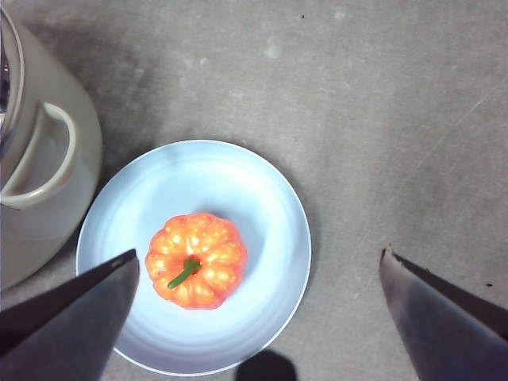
Gripper aimed at the blue plate at pixel 191,176, within 50 mm? Write 1 for yes and 0 for no.
=> 0
Teleop check — nudging the hand 140 mm forward, would it still be short of the blue plate at pixel 191,176? Write 1 for yes and 0 for no.
=> 1
